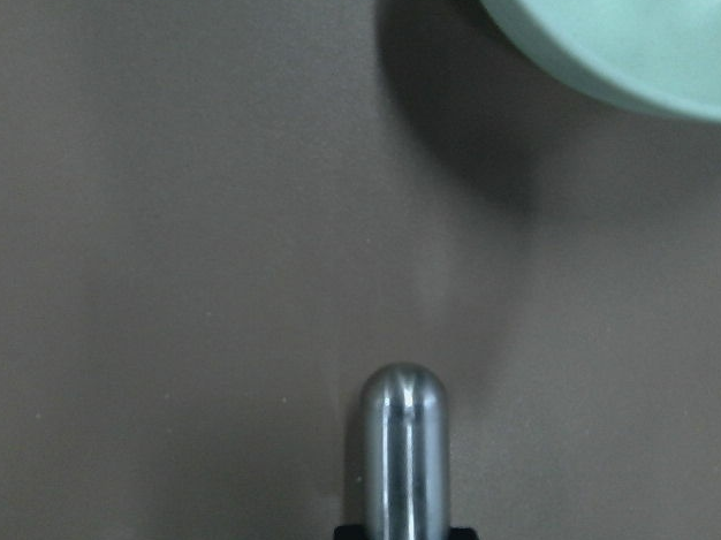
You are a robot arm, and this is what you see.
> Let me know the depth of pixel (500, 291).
roughly 6.6 inches
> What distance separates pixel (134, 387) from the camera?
roughly 6.5 inches
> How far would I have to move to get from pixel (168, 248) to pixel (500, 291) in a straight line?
roughly 4.1 inches
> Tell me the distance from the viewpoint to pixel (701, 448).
roughly 7.1 inches
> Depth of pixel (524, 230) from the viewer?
roughly 6.6 inches
